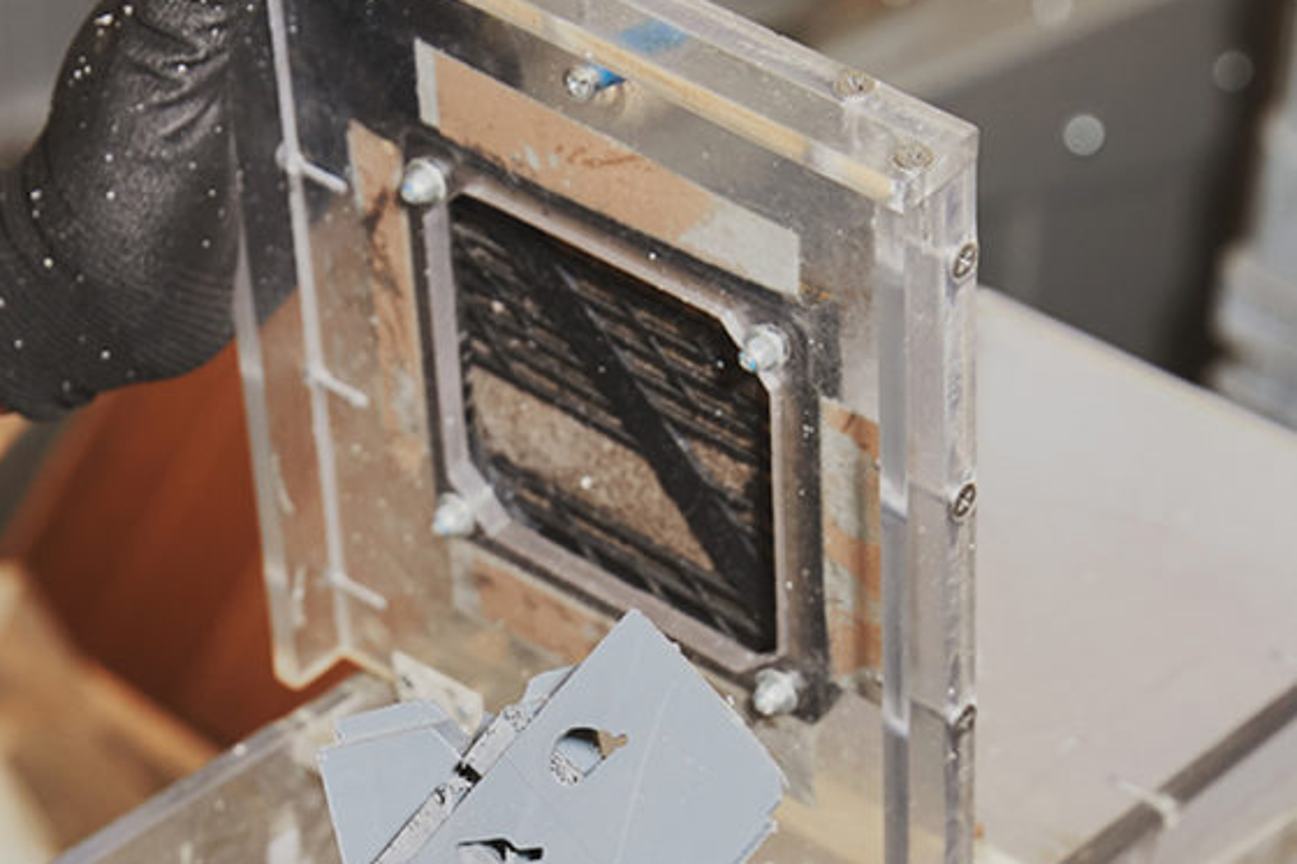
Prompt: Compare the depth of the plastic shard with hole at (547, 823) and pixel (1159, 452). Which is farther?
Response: pixel (1159, 452)

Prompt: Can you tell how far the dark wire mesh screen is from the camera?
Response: roughly 1.39 metres

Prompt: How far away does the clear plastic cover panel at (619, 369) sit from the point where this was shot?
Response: roughly 1.38 metres

